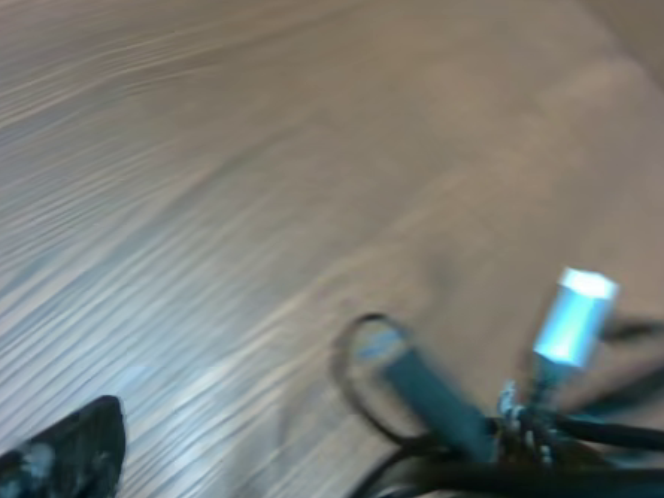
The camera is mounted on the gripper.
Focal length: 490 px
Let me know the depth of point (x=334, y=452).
The camera is 32.2cm from point (x=334, y=452).
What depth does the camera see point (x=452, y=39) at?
The depth is 55.1cm.
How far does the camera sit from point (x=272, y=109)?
The depth is 41.6cm.
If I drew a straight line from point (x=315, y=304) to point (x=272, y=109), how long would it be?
It comes to 17.5cm.
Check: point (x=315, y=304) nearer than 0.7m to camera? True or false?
True.
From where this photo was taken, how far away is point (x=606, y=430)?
Close to 41.0cm.
